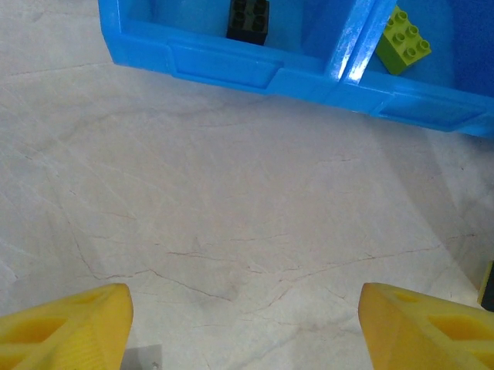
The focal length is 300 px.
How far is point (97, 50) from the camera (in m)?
0.234
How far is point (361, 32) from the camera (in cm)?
17.9
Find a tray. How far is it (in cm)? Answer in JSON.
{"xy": [231, 65], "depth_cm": 20.2}
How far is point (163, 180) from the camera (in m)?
0.221
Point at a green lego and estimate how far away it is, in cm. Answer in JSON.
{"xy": [404, 38], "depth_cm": 25.7}
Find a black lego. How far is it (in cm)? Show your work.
Location: (248, 19)
Endpoints: (229, 18), (268, 23)
Size in pixels = √((268 - 229)² + (23 - 18)²) = 39 px
Real size ≈ 3.1 cm
Distance from the camera = focal length × real size / size in pixels = 300 × 3.1 / 39 = 23.8 cm
